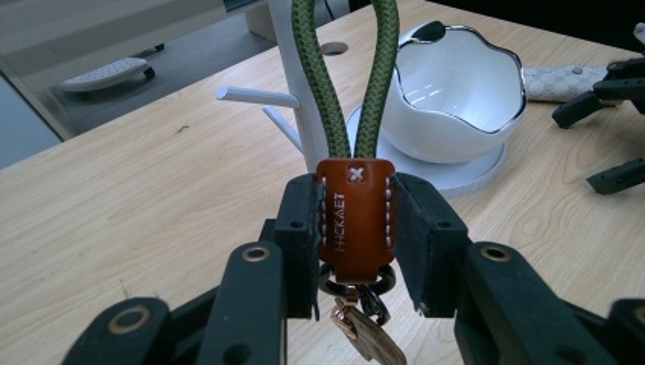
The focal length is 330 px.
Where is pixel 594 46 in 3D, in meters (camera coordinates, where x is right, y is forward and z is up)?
(0.381, 0.460, 0.192)

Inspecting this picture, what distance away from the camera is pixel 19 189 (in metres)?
0.374

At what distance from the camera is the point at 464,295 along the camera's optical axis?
74 mm

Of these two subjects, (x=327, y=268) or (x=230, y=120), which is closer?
(x=327, y=268)

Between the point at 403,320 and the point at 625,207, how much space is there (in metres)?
0.221

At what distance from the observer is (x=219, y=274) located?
0.898ft

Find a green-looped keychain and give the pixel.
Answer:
[353,218]

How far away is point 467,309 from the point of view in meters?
0.073

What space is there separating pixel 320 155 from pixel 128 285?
0.198 m

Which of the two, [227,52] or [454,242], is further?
[227,52]

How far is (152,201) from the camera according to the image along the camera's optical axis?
33.9 centimetres

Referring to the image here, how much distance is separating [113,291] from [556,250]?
361 millimetres

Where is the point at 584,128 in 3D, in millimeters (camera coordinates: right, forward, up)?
(281, 351, 58)

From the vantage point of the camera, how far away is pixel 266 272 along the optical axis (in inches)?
2.58

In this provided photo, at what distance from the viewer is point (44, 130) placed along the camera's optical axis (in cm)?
118.2

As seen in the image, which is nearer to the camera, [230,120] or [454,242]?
[454,242]

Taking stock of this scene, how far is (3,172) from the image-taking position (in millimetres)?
397

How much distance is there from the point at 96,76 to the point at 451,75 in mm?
1819
